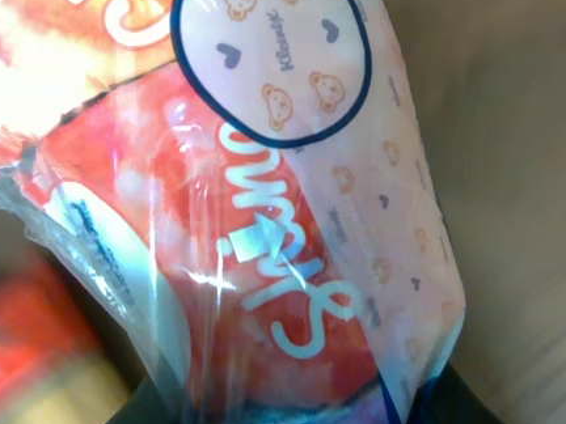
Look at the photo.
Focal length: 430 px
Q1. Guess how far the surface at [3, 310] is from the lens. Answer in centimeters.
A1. Around 21.7 centimeters.

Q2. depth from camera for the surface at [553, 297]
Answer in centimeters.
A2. It's roughly 19.0 centimeters from the lens.

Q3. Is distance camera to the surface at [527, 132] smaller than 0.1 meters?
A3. no

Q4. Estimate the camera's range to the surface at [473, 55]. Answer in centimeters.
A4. Estimated at 21.3 centimeters.

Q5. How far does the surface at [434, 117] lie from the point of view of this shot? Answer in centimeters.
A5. 21.3 centimeters or so.

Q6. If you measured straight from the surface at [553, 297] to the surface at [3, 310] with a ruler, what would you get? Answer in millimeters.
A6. Somewhere around 264 millimeters.

